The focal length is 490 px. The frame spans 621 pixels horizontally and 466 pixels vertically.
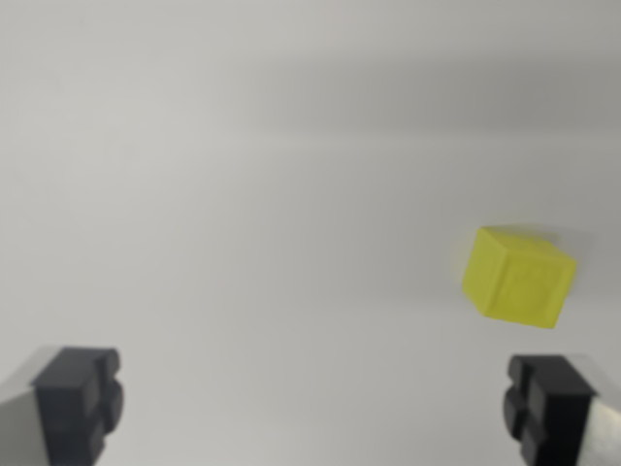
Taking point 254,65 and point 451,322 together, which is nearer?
point 254,65

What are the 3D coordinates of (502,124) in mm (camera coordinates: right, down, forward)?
(138, -82, 371)

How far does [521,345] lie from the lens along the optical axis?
1.399ft

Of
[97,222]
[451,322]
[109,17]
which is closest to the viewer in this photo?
[109,17]

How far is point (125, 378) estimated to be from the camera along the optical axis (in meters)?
0.427

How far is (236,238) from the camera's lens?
393 mm

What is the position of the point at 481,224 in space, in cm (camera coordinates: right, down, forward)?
(13.1, -0.8, 39.4)

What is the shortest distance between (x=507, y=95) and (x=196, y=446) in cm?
39.8

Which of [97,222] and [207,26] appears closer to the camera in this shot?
[207,26]

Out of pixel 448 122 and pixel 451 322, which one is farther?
pixel 451 322

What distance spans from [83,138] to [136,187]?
0.051 metres

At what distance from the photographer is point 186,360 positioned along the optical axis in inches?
16.70

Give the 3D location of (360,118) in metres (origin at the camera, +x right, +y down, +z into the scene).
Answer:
(0.032, -0.086, 0.368)

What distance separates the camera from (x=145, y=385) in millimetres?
431

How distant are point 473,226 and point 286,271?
0.154 meters

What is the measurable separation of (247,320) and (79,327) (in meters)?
0.140

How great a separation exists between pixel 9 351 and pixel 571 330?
0.479 metres

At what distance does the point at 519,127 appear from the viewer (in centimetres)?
37.2

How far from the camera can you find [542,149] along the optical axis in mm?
377

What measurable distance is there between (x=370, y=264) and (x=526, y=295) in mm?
118

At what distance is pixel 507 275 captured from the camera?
0.350 metres

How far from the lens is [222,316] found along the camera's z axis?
41.2 centimetres

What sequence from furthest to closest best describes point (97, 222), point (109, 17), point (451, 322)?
point (451, 322)
point (97, 222)
point (109, 17)
